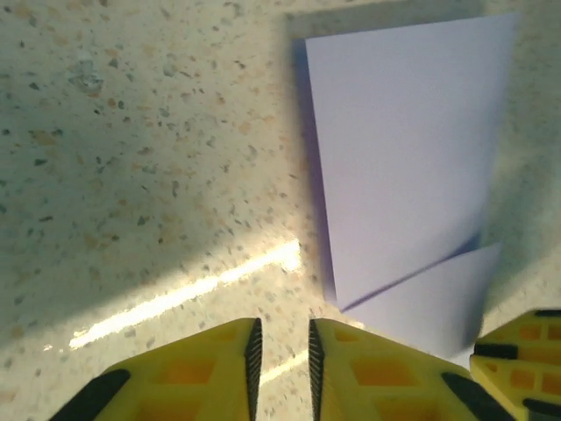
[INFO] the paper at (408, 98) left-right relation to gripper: Right
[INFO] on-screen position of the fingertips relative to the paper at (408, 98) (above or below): Below
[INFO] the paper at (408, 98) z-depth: 0.140 m
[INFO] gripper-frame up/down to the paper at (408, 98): Up by 0.050 m
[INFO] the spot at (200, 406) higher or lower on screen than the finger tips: Lower
